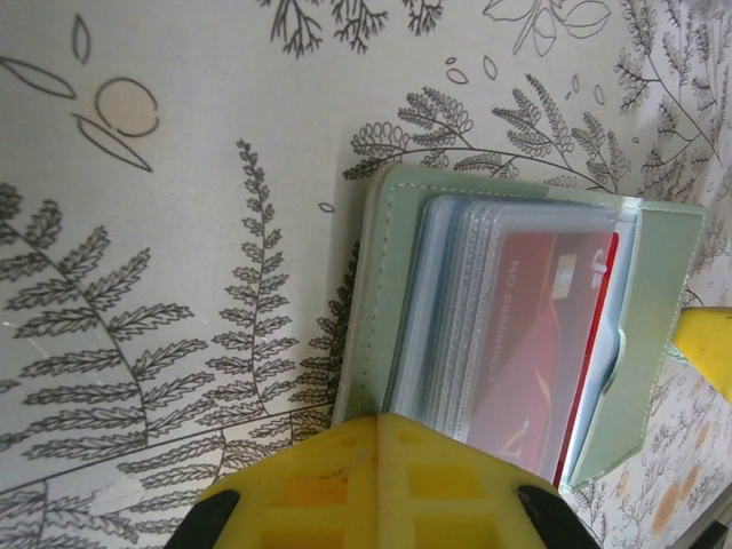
Q1. If the red credit card near (550, 273) must end up exactly halfway across the photo, which way does it travel, right or left? Return JSON.
A1. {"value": "left"}

Q2. Where should a robot be, left or right of the red credit card near (550, 273), to pull it away from the side edge of the picture it's nearest? Return JSON.
A2. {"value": "left"}

Q3. If someone blew on the card holder near (669, 229) from the side facing the middle of the photo, which way would it drift in the image, left or right? Return JSON.
A3. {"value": "right"}

